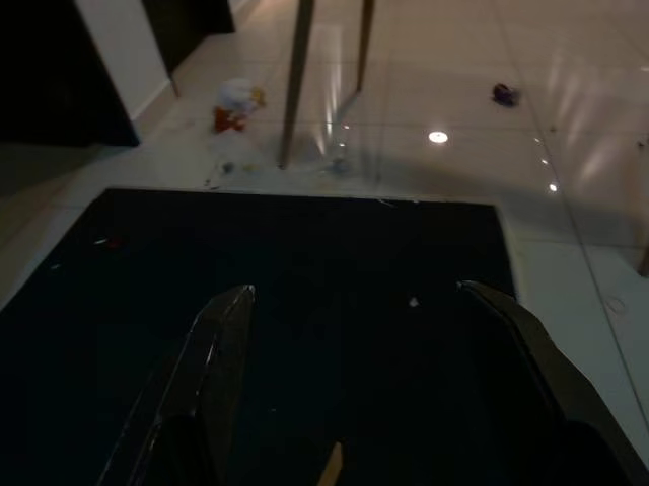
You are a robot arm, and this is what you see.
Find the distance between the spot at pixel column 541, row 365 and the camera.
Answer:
7.3 cm
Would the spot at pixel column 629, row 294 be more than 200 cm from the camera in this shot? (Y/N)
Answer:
N
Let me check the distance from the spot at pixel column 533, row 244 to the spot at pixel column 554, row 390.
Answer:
103.9 cm
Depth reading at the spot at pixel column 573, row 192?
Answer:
111.1 cm
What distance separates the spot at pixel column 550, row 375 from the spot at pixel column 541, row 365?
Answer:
0.2 cm
